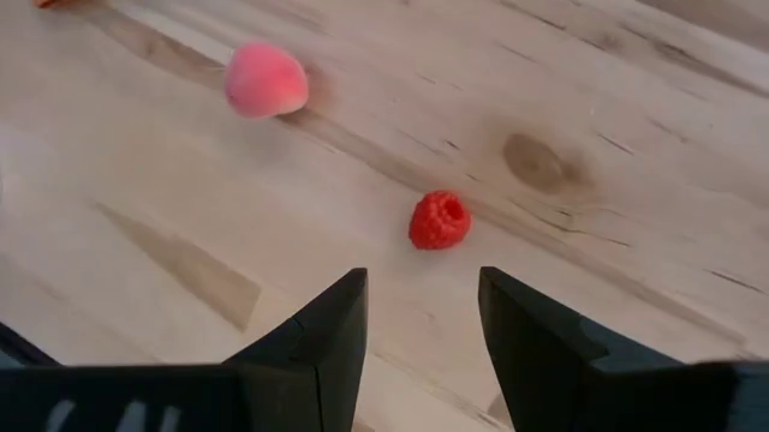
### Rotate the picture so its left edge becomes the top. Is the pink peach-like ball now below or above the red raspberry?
Above

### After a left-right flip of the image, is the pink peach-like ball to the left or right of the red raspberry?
Right

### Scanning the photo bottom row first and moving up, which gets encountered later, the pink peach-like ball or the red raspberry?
The pink peach-like ball

